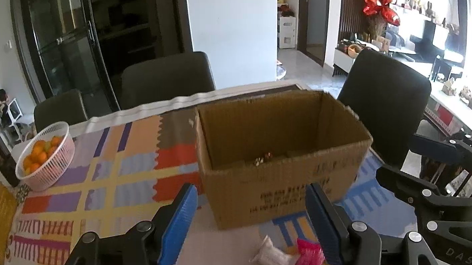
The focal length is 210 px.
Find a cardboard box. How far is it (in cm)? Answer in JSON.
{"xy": [315, 139], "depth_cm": 41.7}
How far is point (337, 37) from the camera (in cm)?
221.2
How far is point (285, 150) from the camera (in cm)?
42.0
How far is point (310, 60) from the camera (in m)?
2.99
